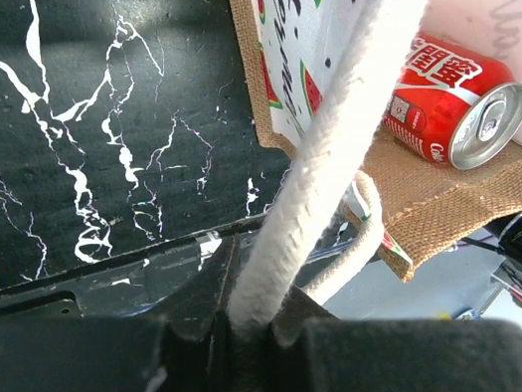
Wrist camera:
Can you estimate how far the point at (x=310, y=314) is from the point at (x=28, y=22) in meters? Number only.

0.201

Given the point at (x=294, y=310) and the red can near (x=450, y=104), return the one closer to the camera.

point at (x=294, y=310)

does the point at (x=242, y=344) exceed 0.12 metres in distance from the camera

no

